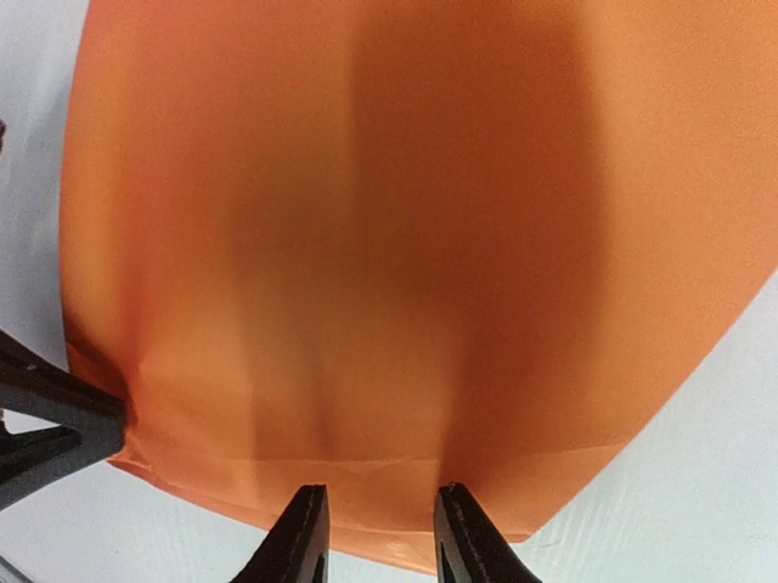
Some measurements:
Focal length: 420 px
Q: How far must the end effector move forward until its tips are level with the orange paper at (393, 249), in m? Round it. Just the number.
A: 0.04
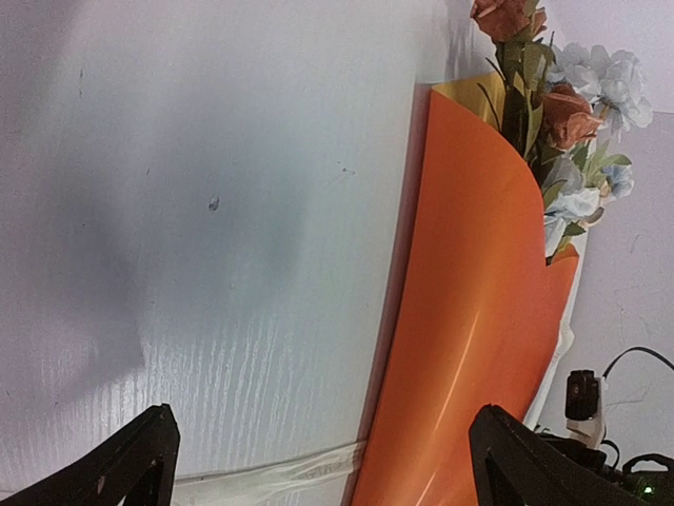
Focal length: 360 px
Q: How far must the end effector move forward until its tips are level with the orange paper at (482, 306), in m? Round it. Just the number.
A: 0.08
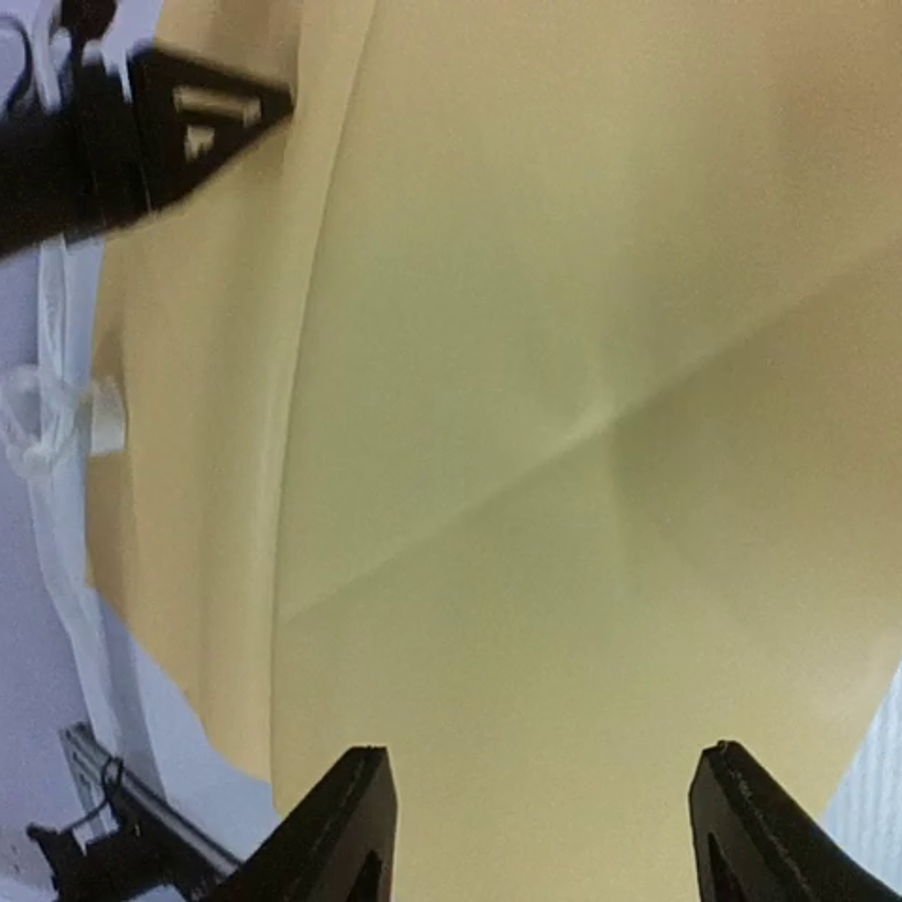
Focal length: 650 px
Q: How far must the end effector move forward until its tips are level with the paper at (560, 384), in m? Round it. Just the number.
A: 0.12
